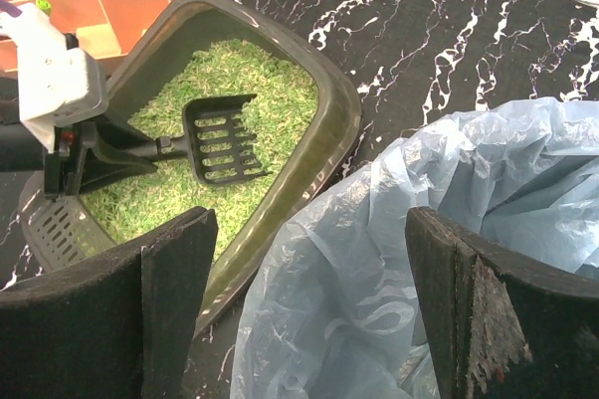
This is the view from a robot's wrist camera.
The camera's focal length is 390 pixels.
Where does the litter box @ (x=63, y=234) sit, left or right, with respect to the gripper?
left
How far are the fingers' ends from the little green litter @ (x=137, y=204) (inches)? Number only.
14.2
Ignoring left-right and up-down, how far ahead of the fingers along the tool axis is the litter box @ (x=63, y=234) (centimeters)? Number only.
12.0
